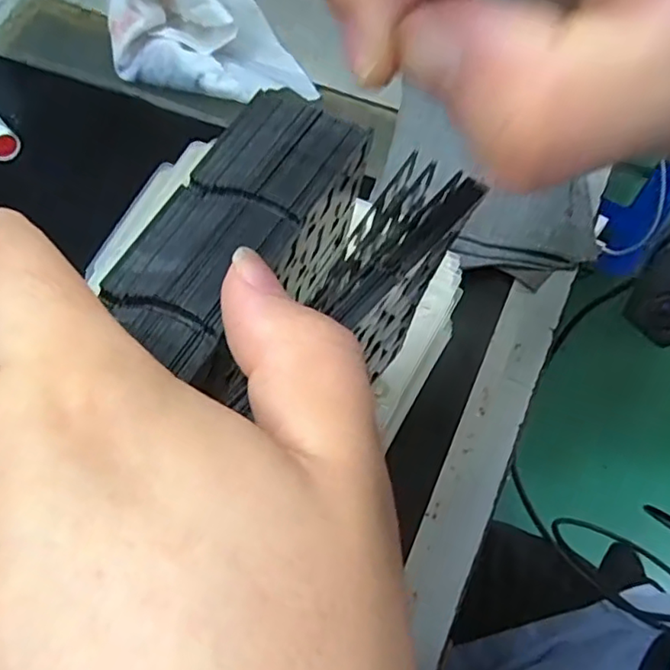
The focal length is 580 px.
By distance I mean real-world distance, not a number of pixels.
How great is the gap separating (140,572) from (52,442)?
23 millimetres

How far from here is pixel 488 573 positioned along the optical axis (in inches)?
17.20

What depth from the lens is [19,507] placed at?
7.3cm

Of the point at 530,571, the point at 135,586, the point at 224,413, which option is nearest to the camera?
the point at 135,586

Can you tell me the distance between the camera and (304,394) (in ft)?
0.323

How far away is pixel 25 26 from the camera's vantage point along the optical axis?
379 mm

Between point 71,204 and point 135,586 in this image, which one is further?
point 71,204

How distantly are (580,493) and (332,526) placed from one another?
1392mm

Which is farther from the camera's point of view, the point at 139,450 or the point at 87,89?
the point at 87,89

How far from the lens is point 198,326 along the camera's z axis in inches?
4.97

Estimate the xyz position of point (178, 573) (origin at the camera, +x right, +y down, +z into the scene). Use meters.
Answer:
(-0.020, 0.030, 0.069)

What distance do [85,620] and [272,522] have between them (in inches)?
1.07

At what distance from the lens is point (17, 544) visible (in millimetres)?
70

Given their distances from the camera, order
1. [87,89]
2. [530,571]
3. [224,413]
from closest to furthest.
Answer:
[224,413] < [87,89] < [530,571]

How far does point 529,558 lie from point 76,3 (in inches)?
20.01

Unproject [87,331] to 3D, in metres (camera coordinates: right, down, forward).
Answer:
(-0.041, 0.000, 0.093)

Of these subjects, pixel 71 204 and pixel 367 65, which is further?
pixel 71 204

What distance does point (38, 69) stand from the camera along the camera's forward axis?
0.363m

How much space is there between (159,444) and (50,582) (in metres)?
0.023

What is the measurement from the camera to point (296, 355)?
0.332 feet

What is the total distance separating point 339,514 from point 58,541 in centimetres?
4.0

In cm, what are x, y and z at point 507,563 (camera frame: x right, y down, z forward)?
(13.1, 17.6, 44.2)

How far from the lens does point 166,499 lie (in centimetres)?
7.6
